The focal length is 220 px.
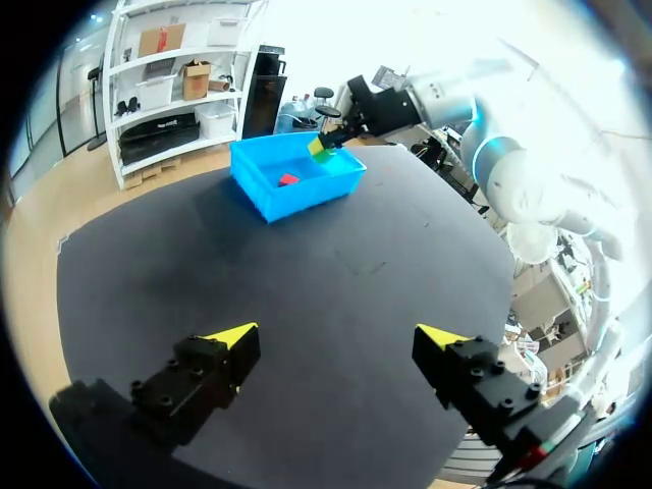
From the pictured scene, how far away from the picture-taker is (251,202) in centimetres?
35.3

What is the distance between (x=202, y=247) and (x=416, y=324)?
348mm

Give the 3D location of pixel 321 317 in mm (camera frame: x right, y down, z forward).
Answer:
(-19, 89, 270)

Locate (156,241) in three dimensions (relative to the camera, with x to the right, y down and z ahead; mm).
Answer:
(-273, -11, 242)

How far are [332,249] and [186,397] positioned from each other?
311 mm

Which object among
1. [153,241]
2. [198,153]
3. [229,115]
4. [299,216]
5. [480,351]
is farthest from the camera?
[198,153]

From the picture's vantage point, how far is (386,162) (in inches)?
25.73

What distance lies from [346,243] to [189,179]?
1.098 ft

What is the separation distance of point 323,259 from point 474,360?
0.909 feet

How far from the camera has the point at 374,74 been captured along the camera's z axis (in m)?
2.28

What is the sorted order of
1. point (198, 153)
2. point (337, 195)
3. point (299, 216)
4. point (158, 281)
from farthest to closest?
point (198, 153) > point (337, 195) > point (299, 216) > point (158, 281)

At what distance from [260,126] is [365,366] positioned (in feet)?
7.14

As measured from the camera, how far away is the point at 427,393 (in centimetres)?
23.9

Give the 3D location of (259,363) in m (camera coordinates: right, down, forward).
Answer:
(-0.087, 0.130, 0.209)

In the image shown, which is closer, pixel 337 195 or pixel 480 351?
pixel 480 351

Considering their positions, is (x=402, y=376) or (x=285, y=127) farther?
(x=285, y=127)

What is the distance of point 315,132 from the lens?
1.470 ft

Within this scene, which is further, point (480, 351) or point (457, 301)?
point (457, 301)

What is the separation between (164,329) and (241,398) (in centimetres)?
12.4

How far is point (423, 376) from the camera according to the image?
0.835 ft

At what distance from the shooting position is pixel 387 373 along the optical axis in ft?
0.81

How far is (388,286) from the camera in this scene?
13.34 inches

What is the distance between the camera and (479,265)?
1.589 feet
